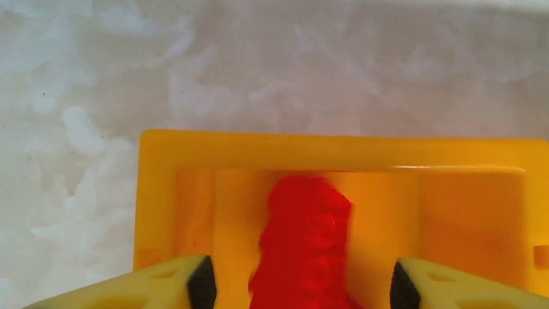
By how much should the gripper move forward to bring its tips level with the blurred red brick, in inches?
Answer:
1.0 inches.
